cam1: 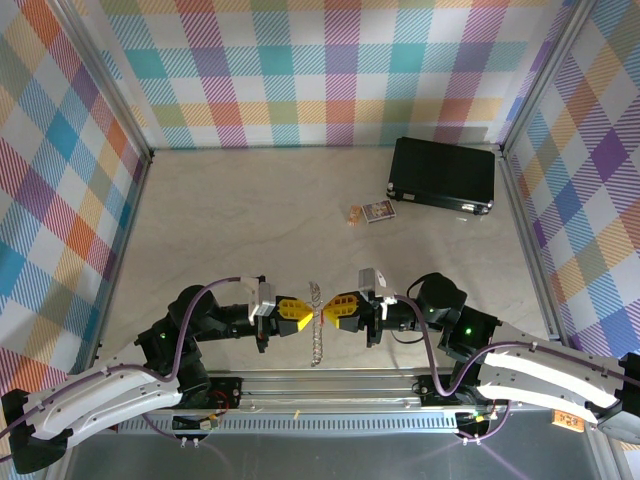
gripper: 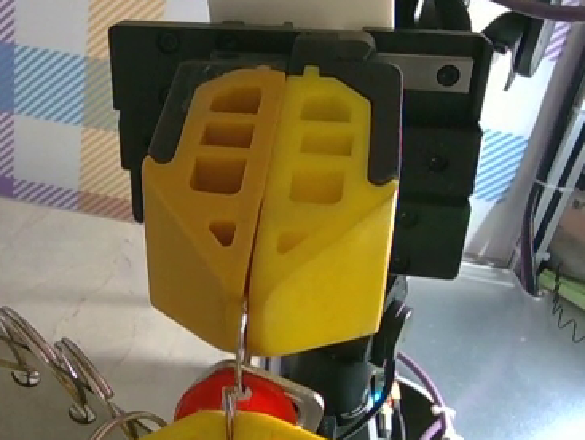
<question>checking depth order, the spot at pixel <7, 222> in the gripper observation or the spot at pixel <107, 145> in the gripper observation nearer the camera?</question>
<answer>spot at pixel <7, 222> in the gripper observation</answer>
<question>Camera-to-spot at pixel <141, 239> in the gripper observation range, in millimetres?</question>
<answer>691</answer>
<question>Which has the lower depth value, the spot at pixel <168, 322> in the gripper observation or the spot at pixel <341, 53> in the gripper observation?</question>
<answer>spot at pixel <341, 53> in the gripper observation</answer>
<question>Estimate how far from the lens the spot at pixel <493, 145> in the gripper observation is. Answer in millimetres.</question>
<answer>752</answer>
